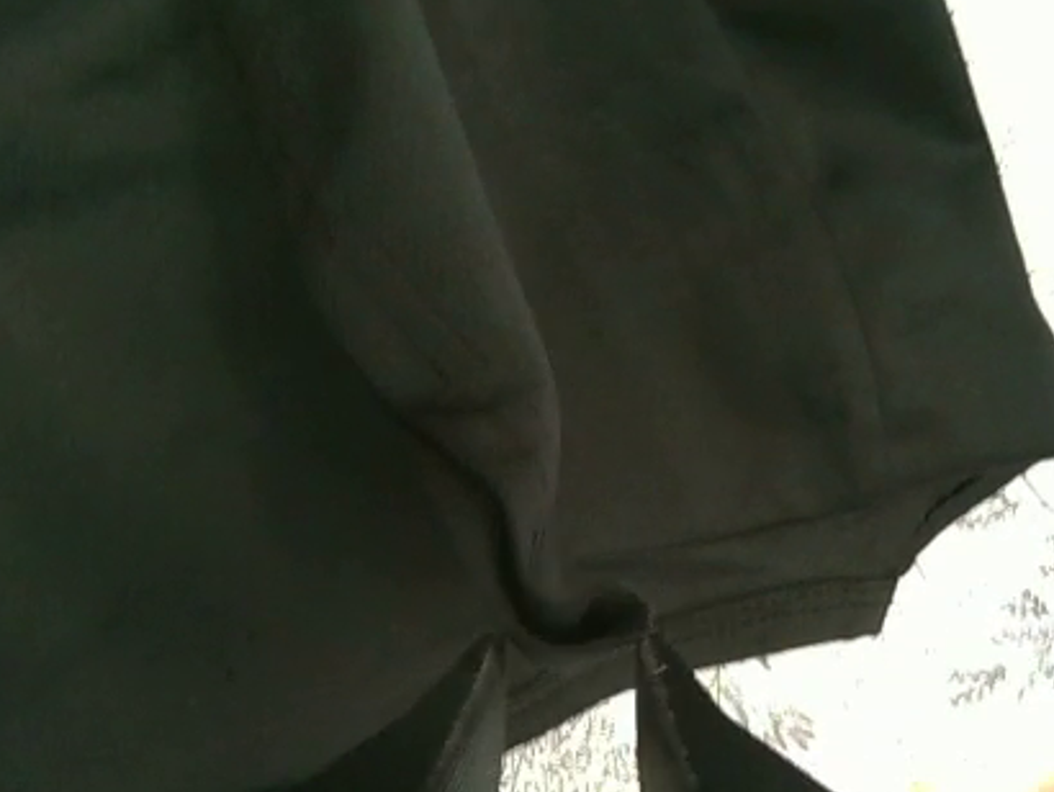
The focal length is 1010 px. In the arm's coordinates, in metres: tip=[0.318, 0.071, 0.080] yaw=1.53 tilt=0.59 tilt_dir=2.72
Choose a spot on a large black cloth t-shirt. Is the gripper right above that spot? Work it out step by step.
Large black cloth t-shirt: at (286, 297)
Going straight down, the gripper lands at: (508, 545)
Offset right in the picture ≈ -0.038 m
Offset up in the picture ≈ 0.045 m
Picture right, in the arm's axes = (cos(yaw), sin(yaw)) = (cos(1.53), sin(1.53)) = (0.041, 0.999)
Picture up, in the arm's axes = (-sin(yaw), cos(yaw)) = (-0.999, 0.041)
Move = offset right × picture right + offset up × picture up = -0.038 × (0.041, 0.999) + 0.045 × (-0.999, 0.041) = (-0.047, -0.036) m
New position = tip + move = (0.318, 0.071) + (-0.047, -0.036) = (0.271, 0.035) m
Length of the move = √((-0.047)² + (-0.036)²) = 0.059 m
Lined up (within 0.02 m)? 0.059 ≥ 0.02, so no
